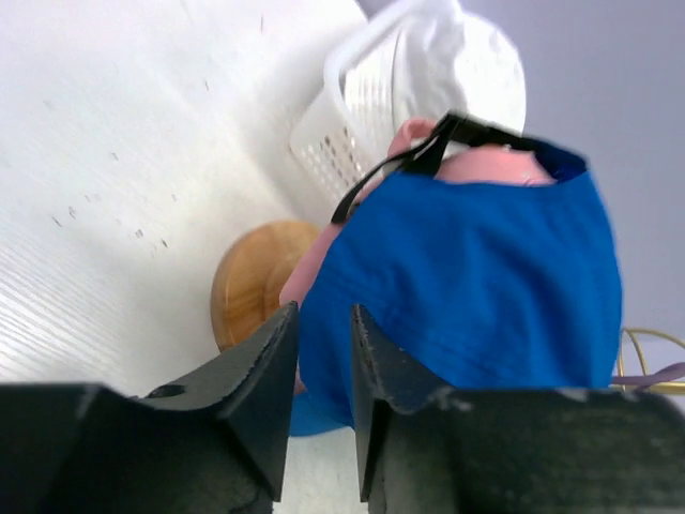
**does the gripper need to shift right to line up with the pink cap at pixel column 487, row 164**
Yes

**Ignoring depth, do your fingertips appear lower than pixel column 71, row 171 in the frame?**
Yes

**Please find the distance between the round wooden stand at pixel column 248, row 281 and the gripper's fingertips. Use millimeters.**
179 mm

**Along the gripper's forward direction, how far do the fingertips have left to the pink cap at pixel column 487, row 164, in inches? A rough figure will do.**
3 in

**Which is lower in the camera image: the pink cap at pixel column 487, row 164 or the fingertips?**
The fingertips

